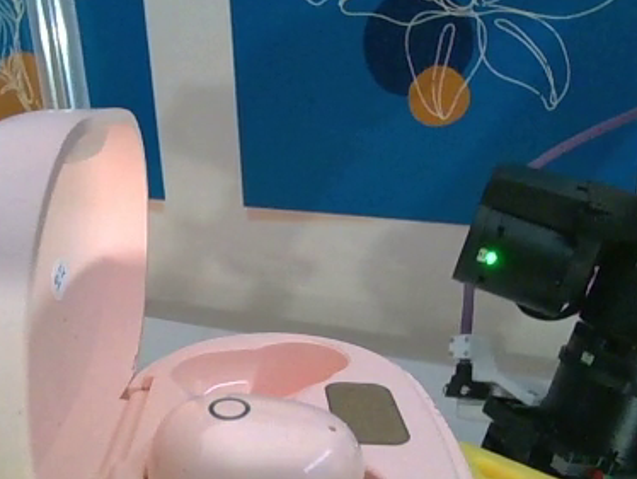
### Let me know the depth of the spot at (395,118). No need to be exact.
~70 cm

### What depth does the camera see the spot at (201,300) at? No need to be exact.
~87 cm

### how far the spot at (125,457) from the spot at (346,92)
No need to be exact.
~67 cm

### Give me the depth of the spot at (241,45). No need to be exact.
~74 cm

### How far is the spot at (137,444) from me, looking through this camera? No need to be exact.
~7 cm

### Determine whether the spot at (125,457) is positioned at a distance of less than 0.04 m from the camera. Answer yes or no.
No

